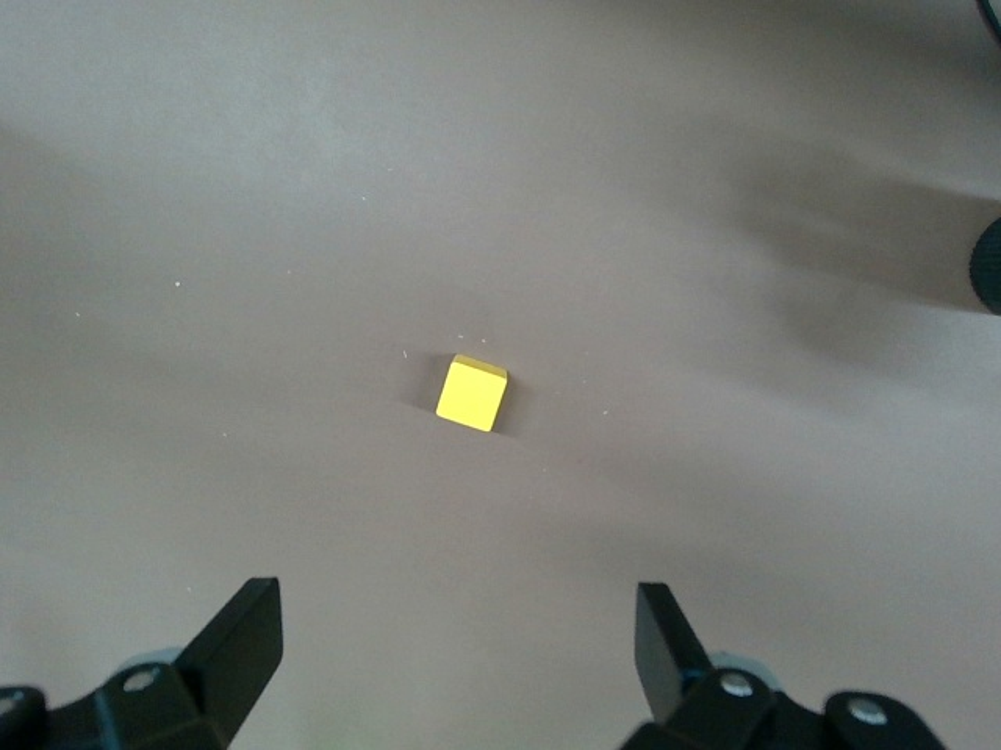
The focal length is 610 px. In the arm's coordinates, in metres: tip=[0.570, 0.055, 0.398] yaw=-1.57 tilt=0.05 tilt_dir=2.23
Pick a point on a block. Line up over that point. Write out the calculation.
Block: pixel (471, 394)
Going straight down, the gripper lands at: (504, 387)
Error right in the image ≈ -0.027 m
Error up in the image ≈ -0.006 m
Image right, in the arm's axes = (cos(yaw), sin(yaw)) = (cos(-1.57), sin(-1.57)) = (0.001, -1.000)
Image up, in the arm's axes = (-sin(yaw), cos(yaw)) = (1.000, 0.001)
Move = error right × image right + error up × image up = -0.027 × (0.001, -1.000) + (-0.006) × (1.000, 0.001) = (-0.006, 0.027) m
New position = tip + move = (0.570, 0.055) + (-0.006, 0.027) = (0.564, 0.082) m
Length of the move = √((-0.006)² + 0.027²) = 0.028 m
Lined up already (within 0.02 m)? 0.028 ≥ 0.02, so no
